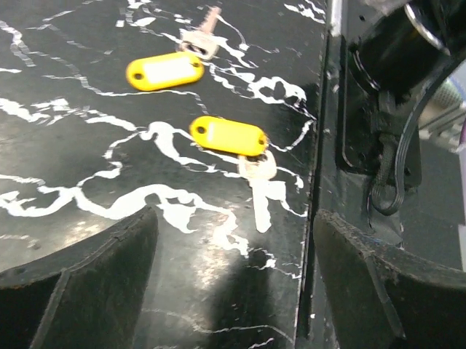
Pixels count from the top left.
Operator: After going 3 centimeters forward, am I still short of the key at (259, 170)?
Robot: Yes
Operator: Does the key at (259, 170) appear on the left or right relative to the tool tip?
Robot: Right
